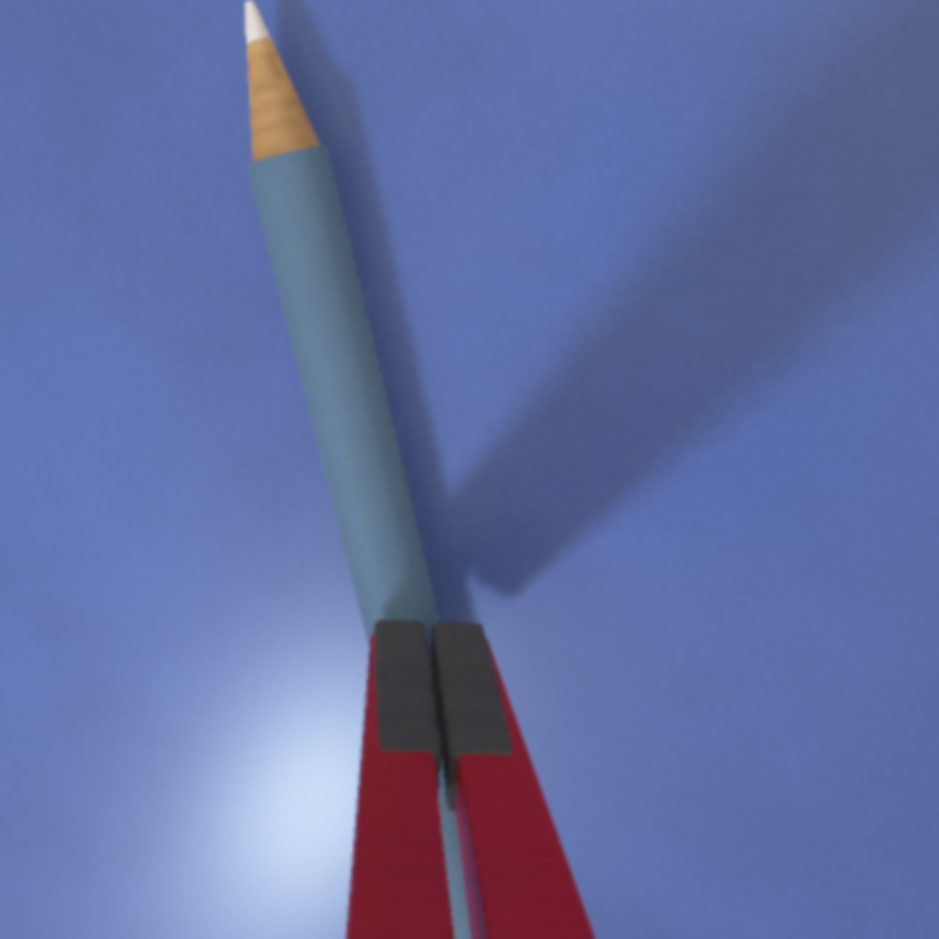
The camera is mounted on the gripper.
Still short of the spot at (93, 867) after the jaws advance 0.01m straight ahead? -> yes
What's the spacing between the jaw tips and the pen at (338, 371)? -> 3.9cm
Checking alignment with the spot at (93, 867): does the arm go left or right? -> left
